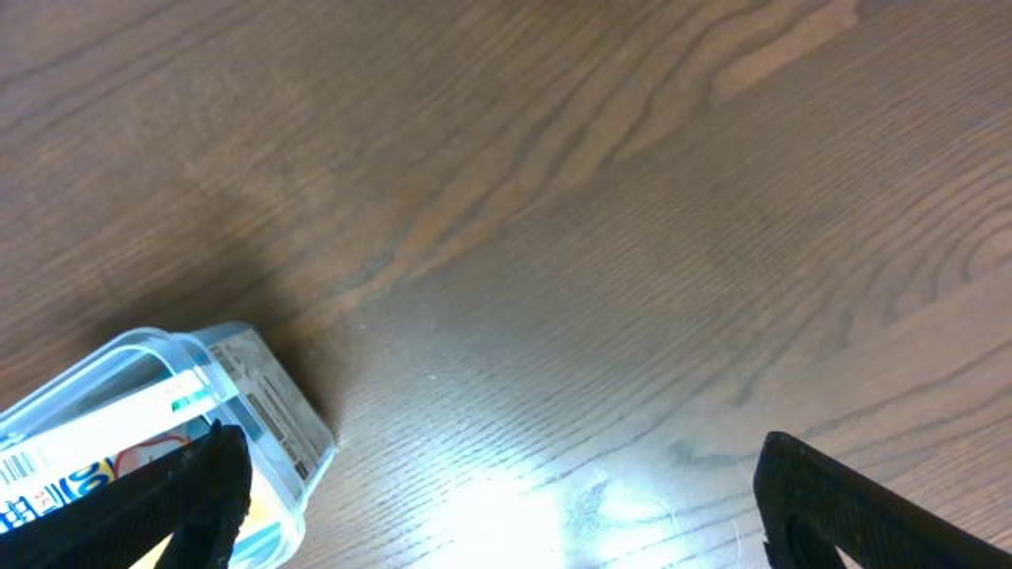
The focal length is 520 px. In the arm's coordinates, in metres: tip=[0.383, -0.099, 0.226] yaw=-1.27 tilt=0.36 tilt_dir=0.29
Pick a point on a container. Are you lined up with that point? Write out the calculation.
Container: pixel (163, 380)
Spot straight below the gripper: (501, 312)
Offset right in the picture ≈ -0.180 m
Offset up in the picture ≈ -0.030 m
Picture right, in the arm's axes = (cos(yaw), sin(yaw)) = (cos(-1.27), sin(-1.27)) = (0.296, -0.955)
Picture up, in the arm's axes = (-sin(yaw), cos(yaw)) = (0.955, 0.296)
Move = offset right · picture right + offset up · picture up = -0.180 · (0.296, -0.955) + (-0.030) · (0.955, 0.296) = (-0.082, 0.163) m
Goal = tip + move = (0.383, -0.099) + (-0.082, 0.163) = (0.301, 0.064) m
Distance to move = √((-0.082)² + 0.163²) = 0.182 m
Lined up (within 0.02 m)? 0.182 ≥ 0.02, so no
